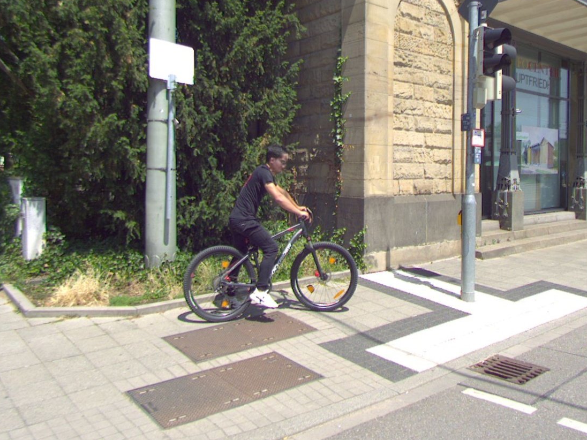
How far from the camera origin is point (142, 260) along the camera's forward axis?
6622mm

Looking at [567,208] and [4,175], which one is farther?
[567,208]

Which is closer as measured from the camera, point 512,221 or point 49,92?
point 49,92

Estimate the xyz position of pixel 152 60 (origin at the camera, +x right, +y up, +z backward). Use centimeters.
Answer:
(-161, 177, -610)

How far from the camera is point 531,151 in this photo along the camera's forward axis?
11.2 metres

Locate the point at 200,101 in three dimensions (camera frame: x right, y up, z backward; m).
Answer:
(-1.18, 1.45, -6.72)

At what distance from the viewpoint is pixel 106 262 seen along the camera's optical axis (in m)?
6.48

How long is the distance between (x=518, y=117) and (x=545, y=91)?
3.44 ft

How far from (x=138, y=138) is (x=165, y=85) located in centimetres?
76

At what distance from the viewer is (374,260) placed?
24.1ft

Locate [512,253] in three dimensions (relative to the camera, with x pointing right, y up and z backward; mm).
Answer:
(3708, -548, -8884)

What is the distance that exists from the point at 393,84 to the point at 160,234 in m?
3.81

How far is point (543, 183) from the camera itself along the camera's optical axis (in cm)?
1202

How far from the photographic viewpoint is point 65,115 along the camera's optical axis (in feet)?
20.4

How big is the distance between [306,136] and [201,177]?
193 centimetres

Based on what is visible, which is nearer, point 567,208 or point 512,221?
point 512,221

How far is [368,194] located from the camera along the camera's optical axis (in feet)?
23.9

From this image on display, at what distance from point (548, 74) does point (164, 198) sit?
9662 mm

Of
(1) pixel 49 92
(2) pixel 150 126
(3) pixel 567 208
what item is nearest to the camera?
(1) pixel 49 92

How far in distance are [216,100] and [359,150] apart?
6.69 feet

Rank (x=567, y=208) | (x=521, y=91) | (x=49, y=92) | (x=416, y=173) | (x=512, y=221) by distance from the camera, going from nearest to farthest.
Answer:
(x=49, y=92) < (x=416, y=173) < (x=512, y=221) < (x=521, y=91) < (x=567, y=208)

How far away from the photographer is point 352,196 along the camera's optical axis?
293 inches

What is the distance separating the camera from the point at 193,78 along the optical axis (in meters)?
6.43
